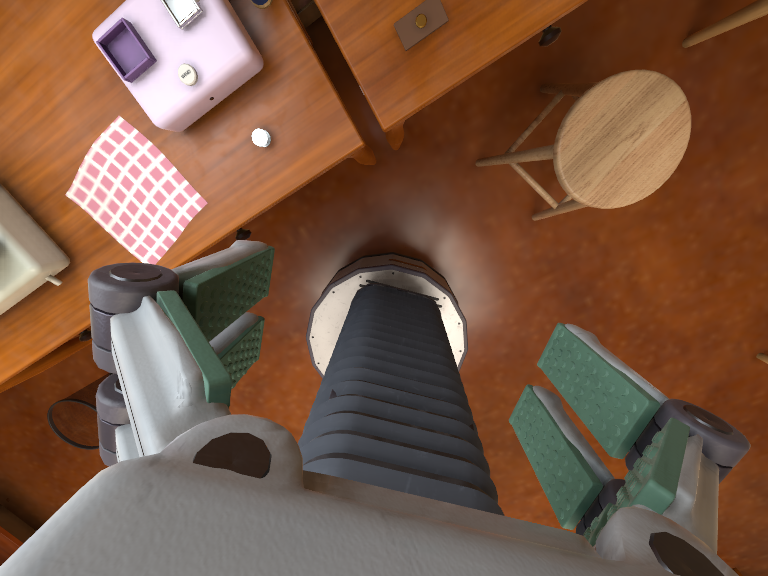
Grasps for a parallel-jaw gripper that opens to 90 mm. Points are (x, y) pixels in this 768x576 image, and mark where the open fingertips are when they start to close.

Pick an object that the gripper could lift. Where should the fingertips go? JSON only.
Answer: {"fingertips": [[260, 154], [264, 122]]}

